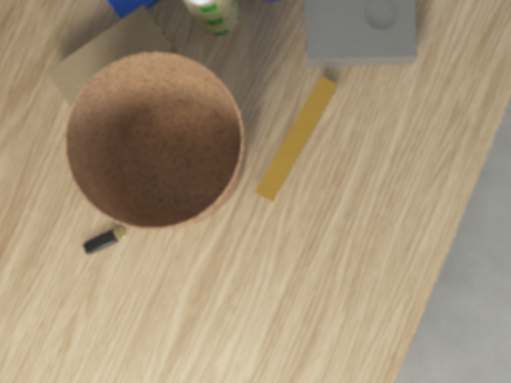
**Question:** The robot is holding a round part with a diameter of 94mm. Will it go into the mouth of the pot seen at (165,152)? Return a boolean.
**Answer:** true

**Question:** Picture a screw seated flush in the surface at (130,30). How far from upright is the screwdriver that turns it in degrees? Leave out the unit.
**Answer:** 0

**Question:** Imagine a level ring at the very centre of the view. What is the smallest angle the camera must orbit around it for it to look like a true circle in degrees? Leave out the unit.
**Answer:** 7

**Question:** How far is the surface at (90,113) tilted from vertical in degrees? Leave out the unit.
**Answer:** 3

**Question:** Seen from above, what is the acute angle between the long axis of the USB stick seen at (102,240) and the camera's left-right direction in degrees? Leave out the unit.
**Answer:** 25

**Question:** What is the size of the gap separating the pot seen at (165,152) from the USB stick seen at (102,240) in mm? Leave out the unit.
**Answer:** 35

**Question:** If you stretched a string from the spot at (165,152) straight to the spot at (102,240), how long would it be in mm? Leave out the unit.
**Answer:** 125

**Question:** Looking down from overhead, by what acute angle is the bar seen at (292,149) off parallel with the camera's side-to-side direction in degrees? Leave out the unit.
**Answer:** 60

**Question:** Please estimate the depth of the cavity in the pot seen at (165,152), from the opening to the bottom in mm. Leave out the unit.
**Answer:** 144

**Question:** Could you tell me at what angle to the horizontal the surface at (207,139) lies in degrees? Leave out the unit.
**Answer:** 0

